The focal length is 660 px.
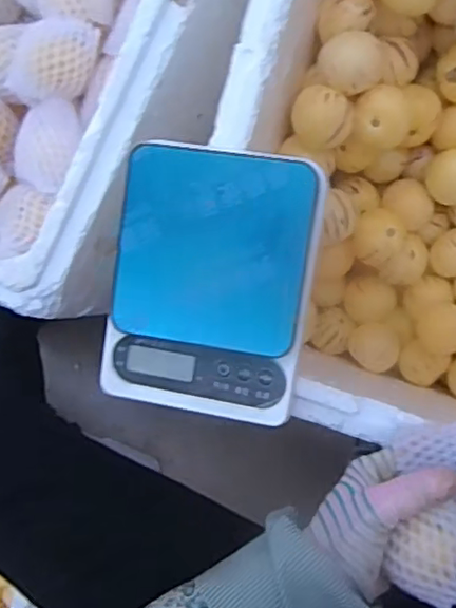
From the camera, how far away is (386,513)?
36.7 cm

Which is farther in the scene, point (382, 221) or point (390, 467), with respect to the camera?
point (382, 221)

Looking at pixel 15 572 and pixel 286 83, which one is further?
pixel 286 83

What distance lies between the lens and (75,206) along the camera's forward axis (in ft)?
1.599

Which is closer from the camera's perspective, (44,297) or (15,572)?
(15,572)

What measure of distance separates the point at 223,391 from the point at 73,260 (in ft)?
0.500

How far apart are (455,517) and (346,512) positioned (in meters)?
0.064

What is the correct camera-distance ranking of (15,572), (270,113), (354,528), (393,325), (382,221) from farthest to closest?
(393,325)
(382,221)
(270,113)
(15,572)
(354,528)

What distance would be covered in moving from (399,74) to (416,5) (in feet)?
0.158

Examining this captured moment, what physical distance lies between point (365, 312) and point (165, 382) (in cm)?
24.5

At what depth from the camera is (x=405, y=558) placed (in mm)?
365

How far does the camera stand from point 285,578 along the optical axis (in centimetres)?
36.8

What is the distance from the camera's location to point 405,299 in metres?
0.608

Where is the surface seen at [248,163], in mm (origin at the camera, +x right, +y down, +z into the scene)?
(13, -86, 424)

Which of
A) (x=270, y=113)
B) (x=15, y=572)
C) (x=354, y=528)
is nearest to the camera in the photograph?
(x=354, y=528)

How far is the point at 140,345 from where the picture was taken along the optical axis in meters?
0.461

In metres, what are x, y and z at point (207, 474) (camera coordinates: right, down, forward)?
(-0.026, 0.214, 0.814)

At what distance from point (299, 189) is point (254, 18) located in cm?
13.2

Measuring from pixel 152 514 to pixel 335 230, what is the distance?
26.2cm

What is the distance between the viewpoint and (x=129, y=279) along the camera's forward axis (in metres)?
0.440

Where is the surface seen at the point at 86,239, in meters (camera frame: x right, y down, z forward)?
(-0.104, -0.047, 0.500)

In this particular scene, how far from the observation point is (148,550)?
0.451 m

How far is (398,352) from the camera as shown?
611 millimetres
